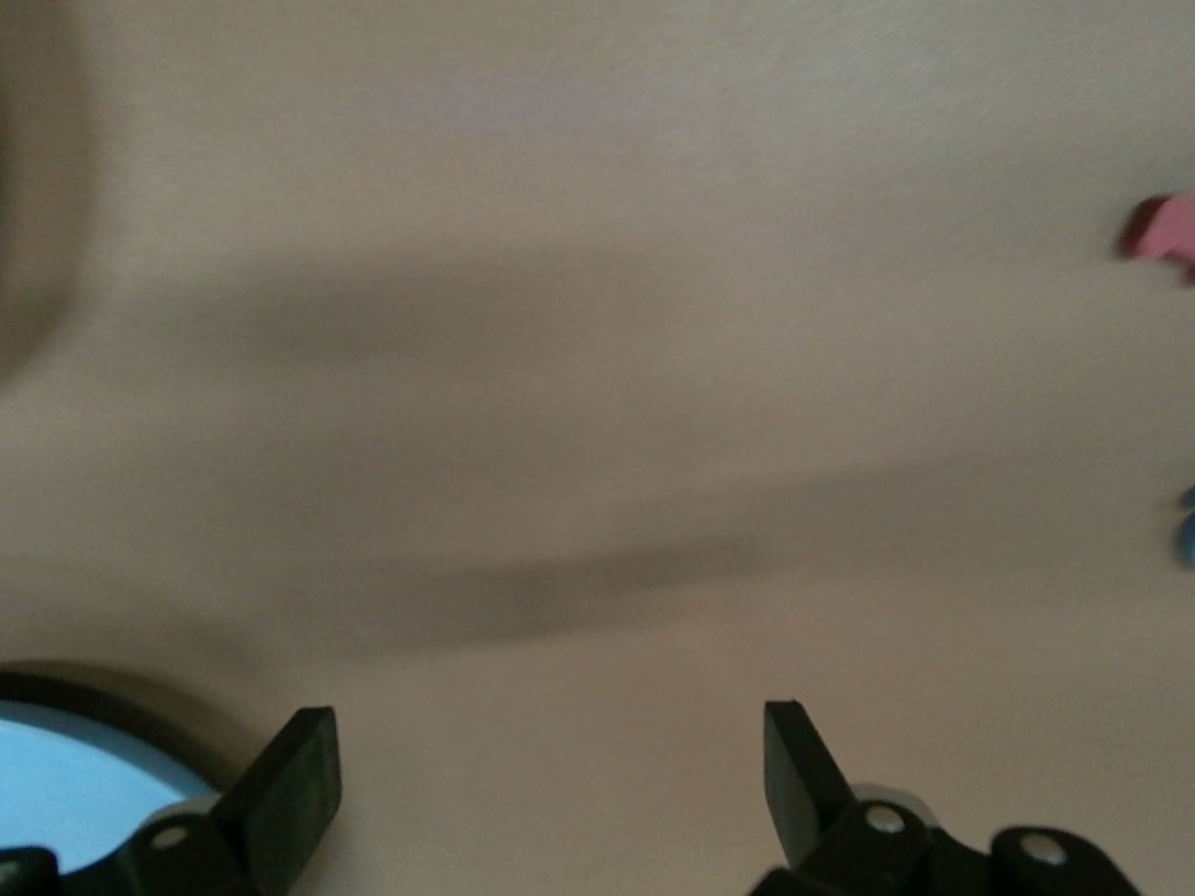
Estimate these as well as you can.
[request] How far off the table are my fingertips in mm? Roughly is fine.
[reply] 74 millimeters.
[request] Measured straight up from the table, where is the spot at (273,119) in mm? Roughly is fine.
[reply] 0 millimeters.
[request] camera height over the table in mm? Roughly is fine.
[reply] 209 millimeters.
